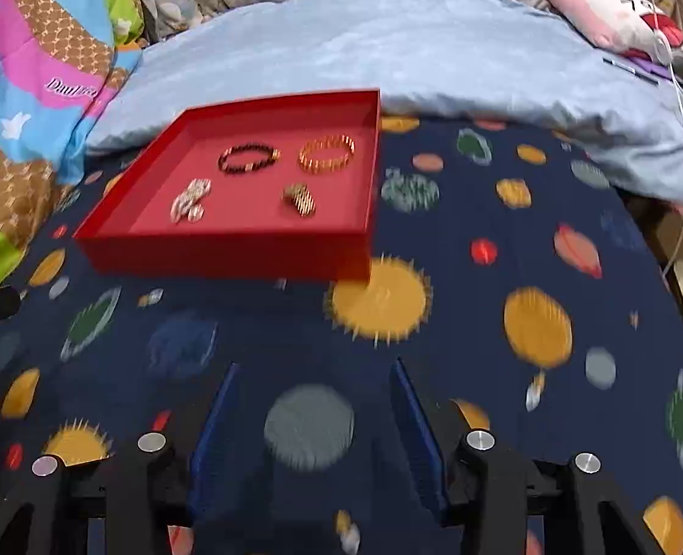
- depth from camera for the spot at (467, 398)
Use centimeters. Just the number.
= 19.4
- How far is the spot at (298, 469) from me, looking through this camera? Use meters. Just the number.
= 0.178
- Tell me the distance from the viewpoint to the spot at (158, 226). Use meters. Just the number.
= 0.326
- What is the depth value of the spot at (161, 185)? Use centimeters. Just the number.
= 37.5
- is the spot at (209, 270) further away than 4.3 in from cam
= yes
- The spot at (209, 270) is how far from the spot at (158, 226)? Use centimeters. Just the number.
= 10.8
